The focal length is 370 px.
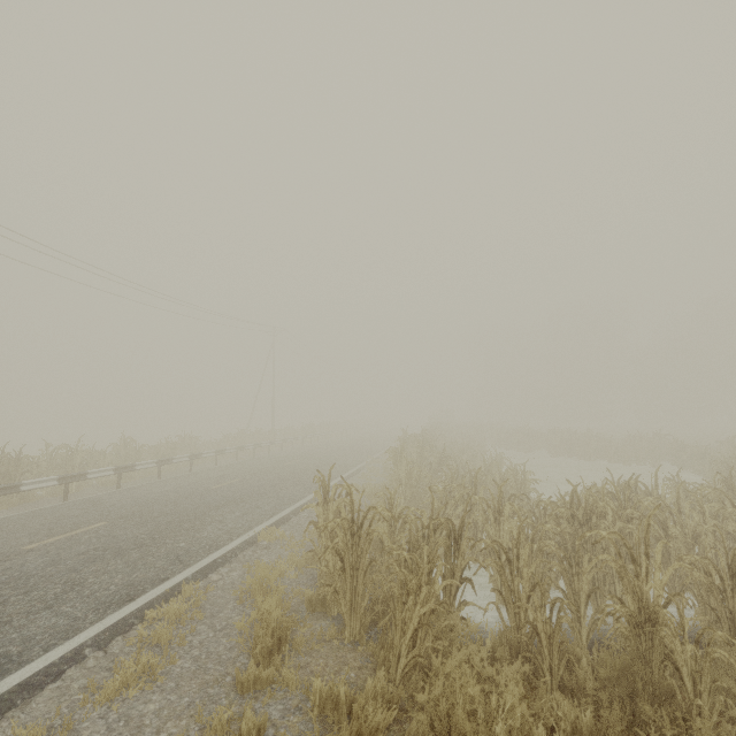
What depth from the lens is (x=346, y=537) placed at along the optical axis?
470 centimetres

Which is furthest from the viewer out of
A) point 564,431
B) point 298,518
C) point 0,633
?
point 564,431

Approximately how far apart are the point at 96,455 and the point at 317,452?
1196 centimetres

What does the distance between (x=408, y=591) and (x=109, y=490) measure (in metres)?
14.3

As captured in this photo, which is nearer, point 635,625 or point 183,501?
point 635,625

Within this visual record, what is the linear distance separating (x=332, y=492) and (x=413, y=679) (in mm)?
2845

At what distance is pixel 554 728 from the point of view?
3.39 meters

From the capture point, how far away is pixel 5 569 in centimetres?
618

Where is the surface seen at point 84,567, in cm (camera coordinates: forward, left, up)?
(633, 487, -343)

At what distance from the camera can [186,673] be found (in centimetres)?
410

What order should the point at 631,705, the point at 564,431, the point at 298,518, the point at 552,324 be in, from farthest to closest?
1. the point at 552,324
2. the point at 564,431
3. the point at 298,518
4. the point at 631,705

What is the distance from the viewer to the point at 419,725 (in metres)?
3.33

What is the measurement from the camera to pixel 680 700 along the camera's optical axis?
3428 millimetres

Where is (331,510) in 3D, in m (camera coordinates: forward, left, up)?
(6.29, 0.62, -2.43)

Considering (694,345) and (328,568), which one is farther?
(694,345)

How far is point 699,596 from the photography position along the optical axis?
184 inches

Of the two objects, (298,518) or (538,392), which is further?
(538,392)

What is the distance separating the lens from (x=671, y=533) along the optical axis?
6043 millimetres
